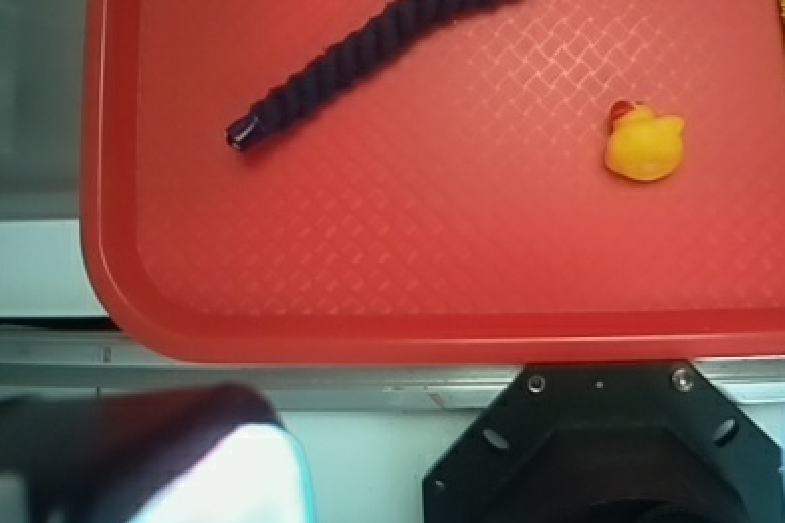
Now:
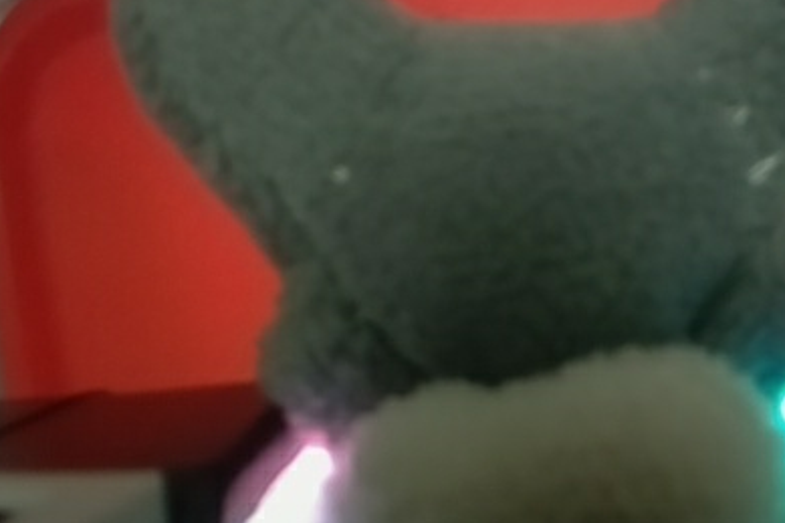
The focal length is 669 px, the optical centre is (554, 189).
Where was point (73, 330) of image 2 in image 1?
out of view
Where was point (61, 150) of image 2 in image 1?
out of view
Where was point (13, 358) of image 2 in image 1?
out of view
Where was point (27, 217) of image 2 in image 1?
out of view
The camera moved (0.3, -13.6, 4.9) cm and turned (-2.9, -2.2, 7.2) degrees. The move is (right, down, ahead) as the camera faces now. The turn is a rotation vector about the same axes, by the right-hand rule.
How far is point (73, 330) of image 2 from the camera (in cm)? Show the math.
In image 1: out of view, so can't triangulate
Depth by eye ≈ 23.3 cm
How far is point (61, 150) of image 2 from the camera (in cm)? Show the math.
In image 1: out of view, so can't triangulate
Depth by eye ≈ 23.2 cm
